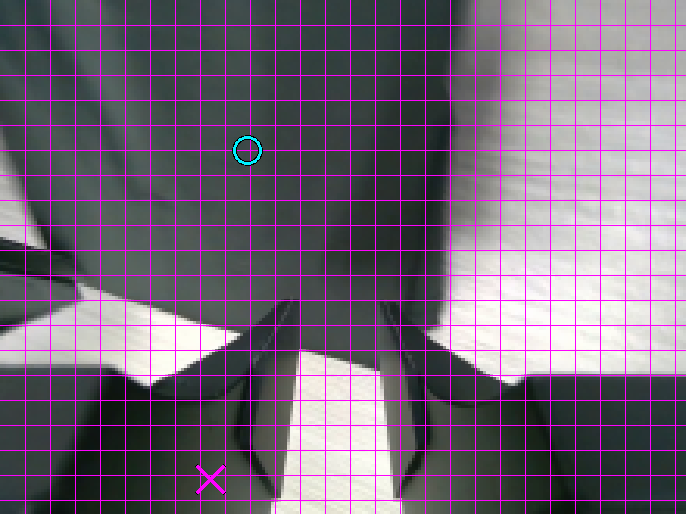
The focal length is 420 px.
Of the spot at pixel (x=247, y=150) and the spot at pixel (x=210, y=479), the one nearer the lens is the spot at pixel (x=210, y=479).
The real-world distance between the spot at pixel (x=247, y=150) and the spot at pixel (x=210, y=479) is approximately 148 mm.
